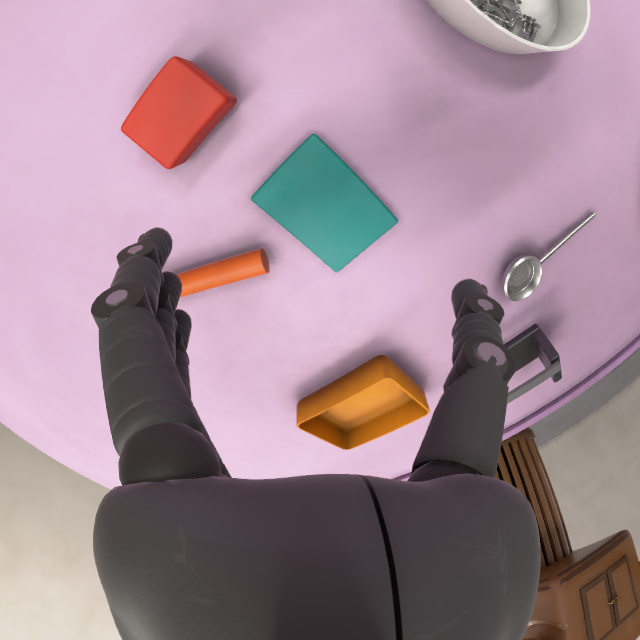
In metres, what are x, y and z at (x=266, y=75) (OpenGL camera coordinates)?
(-0.034, 0.156, -0.140)

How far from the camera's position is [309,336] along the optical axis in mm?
281

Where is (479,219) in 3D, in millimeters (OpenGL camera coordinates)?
(130, 82, -205)

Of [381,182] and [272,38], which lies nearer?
[272,38]

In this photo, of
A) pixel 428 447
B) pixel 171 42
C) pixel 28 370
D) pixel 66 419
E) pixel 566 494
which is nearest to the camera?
pixel 428 447

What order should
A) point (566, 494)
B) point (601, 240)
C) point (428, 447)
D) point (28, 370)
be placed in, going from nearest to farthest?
1. point (428, 447)
2. point (601, 240)
3. point (28, 370)
4. point (566, 494)

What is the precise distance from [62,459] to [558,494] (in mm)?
4161

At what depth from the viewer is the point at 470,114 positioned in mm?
153

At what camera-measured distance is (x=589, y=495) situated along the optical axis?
1842 millimetres

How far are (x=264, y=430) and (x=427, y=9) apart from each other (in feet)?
1.593

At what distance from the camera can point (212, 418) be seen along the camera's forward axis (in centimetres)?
37.5

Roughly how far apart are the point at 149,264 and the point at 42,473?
242.6 centimetres

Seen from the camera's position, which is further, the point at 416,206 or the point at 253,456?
the point at 253,456

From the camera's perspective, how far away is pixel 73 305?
246 mm

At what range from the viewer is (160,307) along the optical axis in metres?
0.105

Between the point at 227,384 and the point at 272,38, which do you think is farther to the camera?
the point at 227,384

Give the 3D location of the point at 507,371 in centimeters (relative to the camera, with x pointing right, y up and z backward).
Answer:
(6.2, -1.7, -8.3)

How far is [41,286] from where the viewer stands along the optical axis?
22.7cm

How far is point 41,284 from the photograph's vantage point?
0.225m

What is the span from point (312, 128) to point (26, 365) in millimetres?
551

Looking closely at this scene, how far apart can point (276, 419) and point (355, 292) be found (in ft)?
0.718

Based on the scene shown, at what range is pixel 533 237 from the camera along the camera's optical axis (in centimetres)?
21.2

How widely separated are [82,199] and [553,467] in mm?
4129
